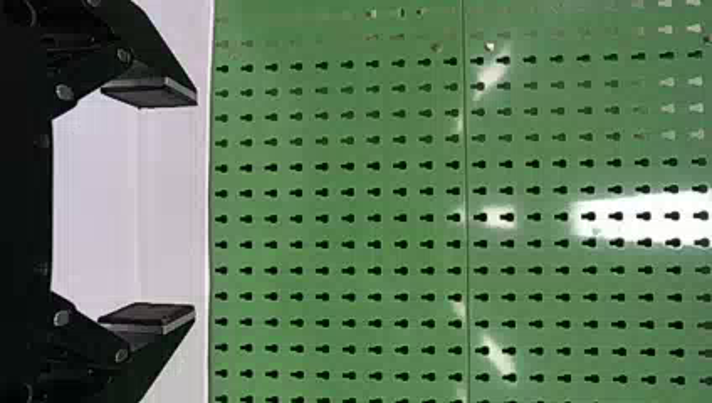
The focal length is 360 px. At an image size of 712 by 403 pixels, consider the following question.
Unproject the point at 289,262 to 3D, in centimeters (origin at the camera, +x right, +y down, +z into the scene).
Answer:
(-12.6, 11.3, 69.8)

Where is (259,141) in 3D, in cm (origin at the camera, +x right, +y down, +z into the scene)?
(-18.7, -12.2, 71.0)

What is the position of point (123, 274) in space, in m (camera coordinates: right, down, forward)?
(-0.433, 0.132, 0.672)

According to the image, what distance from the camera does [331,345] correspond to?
0.689 m

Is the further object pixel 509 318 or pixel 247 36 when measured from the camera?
pixel 247 36

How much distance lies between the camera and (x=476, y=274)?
678 millimetres

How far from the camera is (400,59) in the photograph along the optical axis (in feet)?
2.310

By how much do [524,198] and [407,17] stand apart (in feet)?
1.369

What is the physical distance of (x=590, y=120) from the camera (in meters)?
0.677

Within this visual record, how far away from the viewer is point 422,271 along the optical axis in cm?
69.0

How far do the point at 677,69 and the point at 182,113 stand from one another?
939 mm

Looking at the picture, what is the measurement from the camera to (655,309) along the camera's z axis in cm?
65.8

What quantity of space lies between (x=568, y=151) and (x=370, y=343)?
51.9 cm

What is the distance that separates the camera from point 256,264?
70.1 centimetres

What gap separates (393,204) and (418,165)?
8.8cm

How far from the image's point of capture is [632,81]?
0.676 meters

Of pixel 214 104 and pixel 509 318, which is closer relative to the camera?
pixel 509 318

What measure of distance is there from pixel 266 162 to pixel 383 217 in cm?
25.3

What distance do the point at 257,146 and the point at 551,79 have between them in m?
0.578

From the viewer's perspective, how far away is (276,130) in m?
0.710
